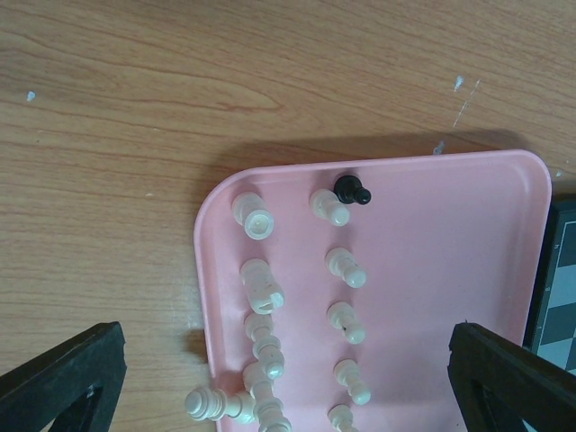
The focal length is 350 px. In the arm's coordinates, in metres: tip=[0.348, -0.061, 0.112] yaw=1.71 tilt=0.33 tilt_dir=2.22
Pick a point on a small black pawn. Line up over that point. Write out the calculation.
Small black pawn: pixel (348, 189)
Spot straight below the gripper: (234, 235)
Offset right in the image: about 0.059 m
Offset up in the image: about 0.023 m
Image right, in the arm's axes = (cos(yaw), sin(yaw)) = (cos(1.71), sin(1.71)) = (-0.139, 0.990)
Image up, in the arm's axes = (-sin(yaw), cos(yaw)) = (-0.990, -0.139)
Move = offset right * image right + offset up * image up = 0.059 * (-0.139, 0.990) + 0.023 * (-0.990, -0.139) = (-0.031, 0.055) m
Target = tip + move = (0.348, -0.061) + (-0.031, 0.055) = (0.317, -0.006) m
Distance to move = sqrt((-0.031)^2 + 0.055^2) = 0.063 m
Lined up already (within 0.02 m)? 0.063 >= 0.02, so no
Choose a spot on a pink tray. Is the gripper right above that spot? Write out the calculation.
Pink tray: pixel (445, 240)
Spot straight below the gripper: (234, 235)
Offset right in the image: about 0.133 m
Offset up in the image: about -0.016 m
Image right, in the arm's axes = (cos(yaw), sin(yaw)) = (cos(1.71), sin(1.71)) = (-0.139, 0.990)
Image up, in the arm's axes = (-sin(yaw), cos(yaw)) = (-0.990, -0.139)
Move = offset right * image right + offset up * image up = 0.133 * (-0.139, 0.990) + (-0.016) * (-0.990, -0.139) = (-0.003, 0.134) m
Target = tip + move = (0.348, -0.061) + (-0.003, 0.134) = (0.345, 0.073) m
Distance to move = sqrt((-0.003)^2 + 0.134^2) = 0.134 m
Lined up (within 0.02 m)? 0.134 >= 0.02, so no
